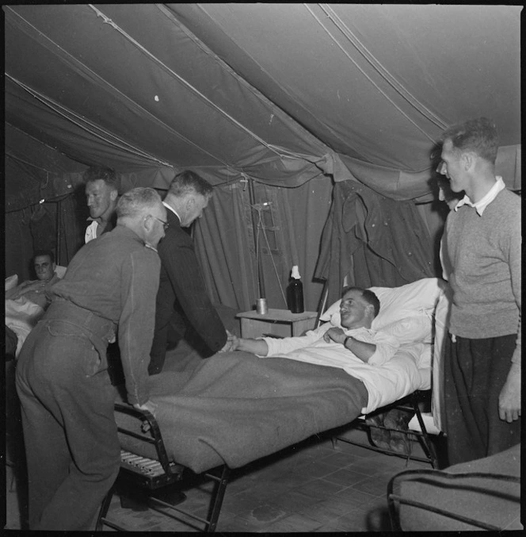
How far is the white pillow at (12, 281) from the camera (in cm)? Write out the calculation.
Edges: (17, 275), (5, 291)
Physical span ≈ 24.5 cm
Span in the image = √((17 − 5)² + (291 − 275)²) = 20 px
Focal length ≈ 560 px
Depth = focal length × physical span ÷ span in the image = 560 × 24.5 ÷ 20 = 686.0 cm
